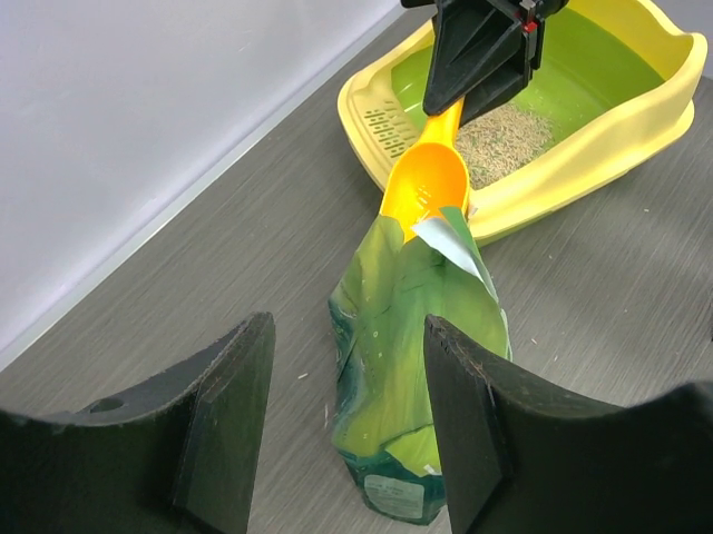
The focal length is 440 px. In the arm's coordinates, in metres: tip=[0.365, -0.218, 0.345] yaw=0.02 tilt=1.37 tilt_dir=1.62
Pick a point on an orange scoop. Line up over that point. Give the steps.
Orange scoop: pixel (429, 178)
Spot straight below the gripper: (375, 399)
Offset right in the image ≈ 0.044 m
Offset up in the image ≈ 0.153 m
Image right, in the arm's axes = (cos(yaw), sin(yaw)) = (cos(0.02), sin(0.02)) = (1.000, 0.020)
Image up, in the arm's axes = (-sin(yaw), cos(yaw)) = (-0.020, 1.000)
Move = offset right * image right + offset up * image up = 0.044 * (1.000, 0.020) + 0.153 * (-0.020, 1.000) = (0.041, 0.154) m
New position = tip + move = (0.365, -0.218) + (0.041, 0.154) = (0.406, -0.064) m
Length of the move = sqrt(0.041^2 + 0.154^2) = 0.159 m
Lined up before moving (within 0.02 m)? 0.159 >= 0.02, so no
